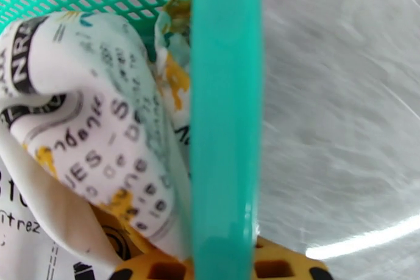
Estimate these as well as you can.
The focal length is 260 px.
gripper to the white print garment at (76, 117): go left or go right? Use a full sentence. Relative to my fingers, the white print garment at (76, 117) is on my left.
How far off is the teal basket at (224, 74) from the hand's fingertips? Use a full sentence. The distance separating the teal basket at (224, 74) from the fingertips is 6.8 cm.
